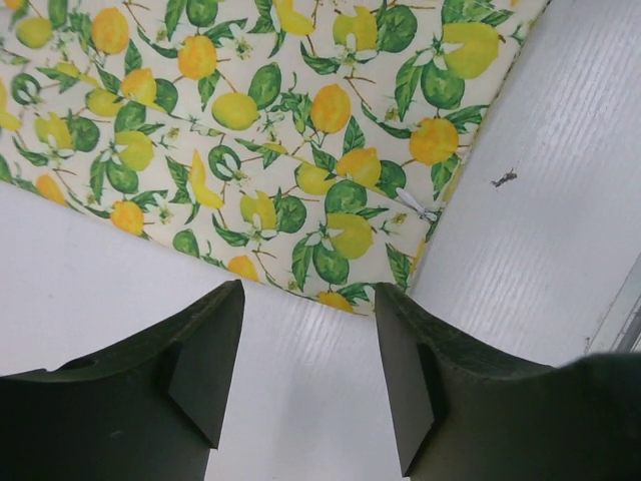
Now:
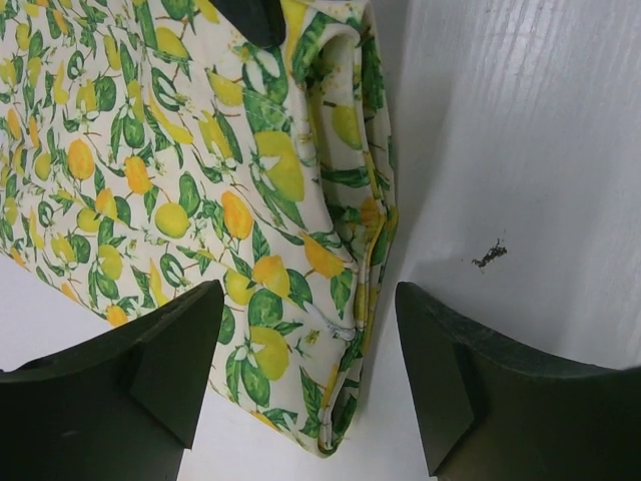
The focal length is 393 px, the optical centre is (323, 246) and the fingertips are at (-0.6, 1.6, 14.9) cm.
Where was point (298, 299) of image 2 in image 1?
[386, 188]
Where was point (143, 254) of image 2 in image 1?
[187, 144]
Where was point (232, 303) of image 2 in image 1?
[304, 194]
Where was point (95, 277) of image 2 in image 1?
[106, 167]
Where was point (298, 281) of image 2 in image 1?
[393, 170]
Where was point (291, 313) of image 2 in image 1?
[376, 200]
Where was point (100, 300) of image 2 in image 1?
[107, 194]
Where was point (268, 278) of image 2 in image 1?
[355, 169]
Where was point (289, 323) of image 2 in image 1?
[374, 208]
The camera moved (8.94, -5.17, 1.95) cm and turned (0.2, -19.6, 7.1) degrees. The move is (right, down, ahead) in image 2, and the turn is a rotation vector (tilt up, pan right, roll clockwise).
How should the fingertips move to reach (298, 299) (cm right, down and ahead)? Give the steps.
Match in image 1: (386, 188)
Lens distortion: small
Corrected for the turn = (386, 188) rotated by (-0.2, 19.6, -7.1) degrees = (529, 165)
Shift in x = 529 - 298 = 231 px
Pixels from centre = 529 - 323 = 206 px
Depth = (focal length × move right - pixels from centre × move ahead) / shift = (393 × 8.94 - 206 × 1.95) / 231 = (3513.42 - 401.7) / 231 = 3111.72 / 231 = 13.5 cm
Right of the camera = (x - centre x) × depth / focal length = (298 - 323) × 13.5 / 393 = -0.9 cm
Down from the camera = (y - centre y) × depth / focal length = (299 - 246) × 13.5 / 393 = 1.8 cm
Offset = (right, down, depth) - fingertips = (-0.9, 1.8, 13.5) - (-0.6, 1.6, 14.9) = (-0.3, 0.2, -1.4) cm
Between the fingers? yes
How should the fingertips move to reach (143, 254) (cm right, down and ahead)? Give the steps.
Match in image 1: (187, 144)
Lens distortion: small
Corrected for the turn = (187, 144) rotated by (-0.2, 19.6, -7.1) degrees = (316, 160)
Shift in x = 316 - 143 = 173 px
Pixels from centre = 316 - 323 = -7 px
Depth = (focal length × move right - pixels from centre × move ahead) / shift = (393 × 8.94 - (-7) × 1.95) / 173 = (3513.42 - (-13.65)) / 173 = 3527.07 / 173 = 20.4 cm
Right of the camera = (x - centre x) × depth / focal length = (143 - 323) × 20.4 / 393 = -9.3 cm
Down from the camera = (y - centre y) × depth / focal length = (254 - 246) × 20.4 / 393 = 0.4 cm
Offset = (right, down, depth) - fingertips = (-9.3, 0.4, 20.4) - (-0.6, 1.6, 14.9) = (-8.7, -1.2, 5.5) cm
Between the fingers? no
